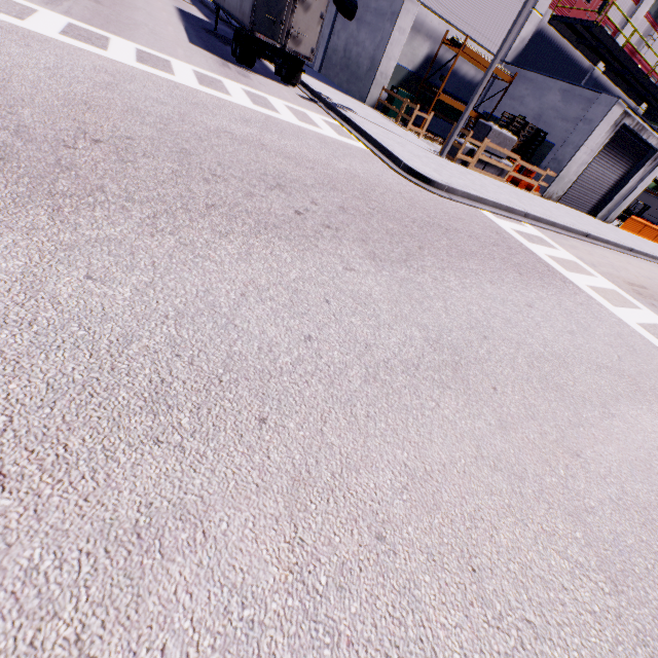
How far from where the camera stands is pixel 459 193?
10227 mm

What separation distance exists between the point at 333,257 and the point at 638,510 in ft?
13.0

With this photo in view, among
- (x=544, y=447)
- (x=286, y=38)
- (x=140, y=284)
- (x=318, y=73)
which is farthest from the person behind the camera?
(x=318, y=73)

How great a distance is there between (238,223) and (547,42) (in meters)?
27.8

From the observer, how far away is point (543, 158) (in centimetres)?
1852

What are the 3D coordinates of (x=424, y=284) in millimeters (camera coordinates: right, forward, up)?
(1365, 4723, 642)

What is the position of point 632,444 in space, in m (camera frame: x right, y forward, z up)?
(3.41, 3.70, -1.30)

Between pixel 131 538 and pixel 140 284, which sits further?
pixel 140 284

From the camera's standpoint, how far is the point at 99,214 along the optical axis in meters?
3.11

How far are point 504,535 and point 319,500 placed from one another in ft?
4.41

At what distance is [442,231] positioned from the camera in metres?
7.03

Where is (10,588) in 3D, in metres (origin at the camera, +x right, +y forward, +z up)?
(-1.22, 1.26, -1.00)

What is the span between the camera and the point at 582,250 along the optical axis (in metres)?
12.2

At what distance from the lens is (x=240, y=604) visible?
148cm

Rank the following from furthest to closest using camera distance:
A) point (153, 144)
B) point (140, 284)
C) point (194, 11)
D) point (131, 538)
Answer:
point (194, 11), point (153, 144), point (140, 284), point (131, 538)

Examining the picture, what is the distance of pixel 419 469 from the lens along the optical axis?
7.78 feet

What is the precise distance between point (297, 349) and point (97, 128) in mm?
4356

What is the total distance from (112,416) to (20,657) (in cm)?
97

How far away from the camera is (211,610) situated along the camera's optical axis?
4.68ft

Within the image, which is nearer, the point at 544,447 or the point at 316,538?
the point at 316,538

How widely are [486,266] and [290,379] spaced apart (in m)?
5.40

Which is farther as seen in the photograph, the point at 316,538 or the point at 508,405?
the point at 508,405

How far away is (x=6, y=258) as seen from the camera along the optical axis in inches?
92.6
